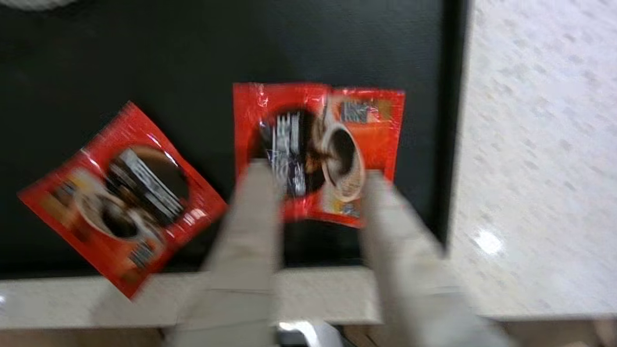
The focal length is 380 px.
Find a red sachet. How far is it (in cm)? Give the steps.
Pixel: (126, 201)
Opposite edges: (73, 246), (177, 152)
Apparent size = sqrt((177 - 73)^2 + (246 - 152)^2) = 140 px
Actual size: about 6.2 cm
Depth = focal length * actual size / apparent size = 380 * 6.2 / 140 = 16.8 cm
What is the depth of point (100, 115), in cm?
17.5
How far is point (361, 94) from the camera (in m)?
0.152
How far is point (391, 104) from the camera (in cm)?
15.3
